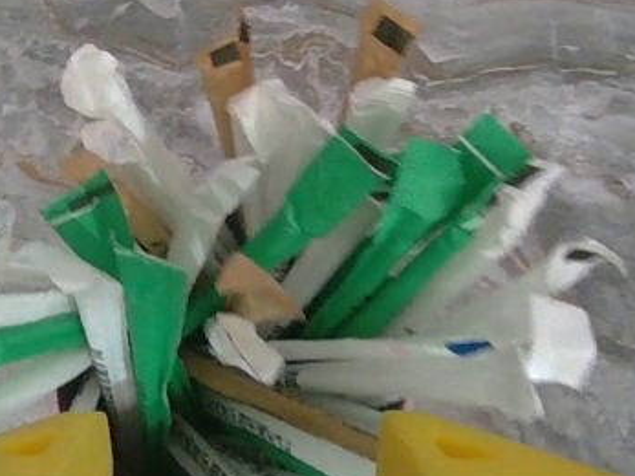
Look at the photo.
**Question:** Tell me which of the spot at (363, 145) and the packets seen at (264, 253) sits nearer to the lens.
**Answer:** The spot at (363, 145).

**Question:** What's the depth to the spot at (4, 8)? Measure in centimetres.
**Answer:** 35.8 centimetres.

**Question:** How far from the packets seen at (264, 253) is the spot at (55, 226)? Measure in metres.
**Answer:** 0.058 metres.

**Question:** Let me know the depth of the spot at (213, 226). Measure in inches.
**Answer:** 6.2 inches.

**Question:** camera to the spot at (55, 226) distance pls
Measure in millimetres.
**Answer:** 132 millimetres.

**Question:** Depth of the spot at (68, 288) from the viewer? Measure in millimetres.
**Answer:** 121 millimetres.

